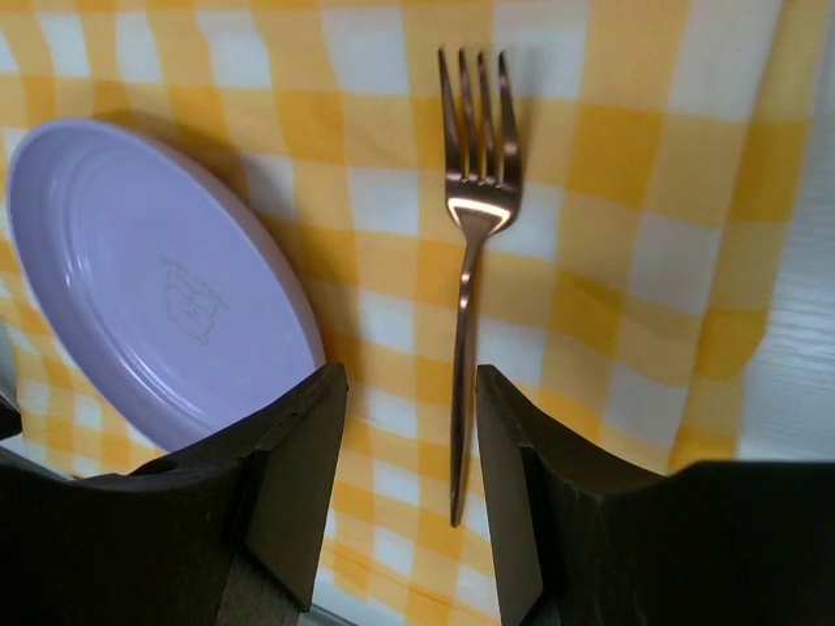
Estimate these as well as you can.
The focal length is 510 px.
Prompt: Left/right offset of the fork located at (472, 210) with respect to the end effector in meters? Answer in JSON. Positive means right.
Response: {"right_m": 0.020}

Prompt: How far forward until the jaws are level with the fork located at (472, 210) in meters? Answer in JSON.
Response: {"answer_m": 0.053}

